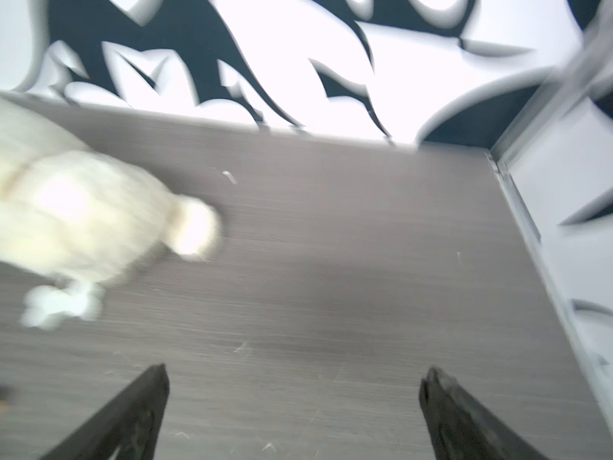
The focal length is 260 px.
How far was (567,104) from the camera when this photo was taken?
376 millimetres

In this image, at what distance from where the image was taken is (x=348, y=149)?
0.415m

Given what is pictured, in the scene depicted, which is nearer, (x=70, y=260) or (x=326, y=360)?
(x=70, y=260)

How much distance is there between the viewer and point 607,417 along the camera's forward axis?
234 mm

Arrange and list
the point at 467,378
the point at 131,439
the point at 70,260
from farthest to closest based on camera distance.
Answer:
the point at 467,378 → the point at 70,260 → the point at 131,439

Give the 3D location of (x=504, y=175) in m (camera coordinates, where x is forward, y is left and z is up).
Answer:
(0.411, -0.312, 0.080)

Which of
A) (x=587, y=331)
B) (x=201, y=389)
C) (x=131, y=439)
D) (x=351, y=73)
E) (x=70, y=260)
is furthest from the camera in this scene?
(x=351, y=73)

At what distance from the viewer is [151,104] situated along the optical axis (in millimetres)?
433

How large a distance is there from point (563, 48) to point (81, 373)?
61.6 centimetres

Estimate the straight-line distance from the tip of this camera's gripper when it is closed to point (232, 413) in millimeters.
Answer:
155

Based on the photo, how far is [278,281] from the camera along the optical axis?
274mm

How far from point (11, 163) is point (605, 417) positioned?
1.759 feet

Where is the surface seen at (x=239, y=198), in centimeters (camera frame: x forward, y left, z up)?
(33.3, 8.8, 3.8)

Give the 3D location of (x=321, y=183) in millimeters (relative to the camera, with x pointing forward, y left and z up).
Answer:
(364, -20, 61)

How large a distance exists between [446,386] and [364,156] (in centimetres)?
36.2

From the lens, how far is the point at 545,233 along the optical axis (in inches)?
14.58

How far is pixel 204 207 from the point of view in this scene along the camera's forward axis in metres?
0.272

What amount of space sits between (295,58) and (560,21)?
32.0 centimetres

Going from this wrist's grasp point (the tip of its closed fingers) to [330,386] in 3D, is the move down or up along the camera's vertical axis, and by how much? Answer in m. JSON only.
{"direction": "down", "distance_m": 0.076}

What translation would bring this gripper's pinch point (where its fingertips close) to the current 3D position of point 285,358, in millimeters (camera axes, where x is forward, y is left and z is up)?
(138, 19, -57)

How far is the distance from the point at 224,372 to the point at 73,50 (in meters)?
0.486

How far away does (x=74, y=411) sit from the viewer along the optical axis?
0.199 metres

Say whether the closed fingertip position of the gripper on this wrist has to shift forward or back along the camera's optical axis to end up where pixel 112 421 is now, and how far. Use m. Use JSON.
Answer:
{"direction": "back", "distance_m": 0.029}

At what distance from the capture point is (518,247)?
0.333m

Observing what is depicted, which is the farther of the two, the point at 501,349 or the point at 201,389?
the point at 501,349

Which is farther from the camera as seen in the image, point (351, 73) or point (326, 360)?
point (351, 73)

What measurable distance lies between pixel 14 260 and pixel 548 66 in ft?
1.958
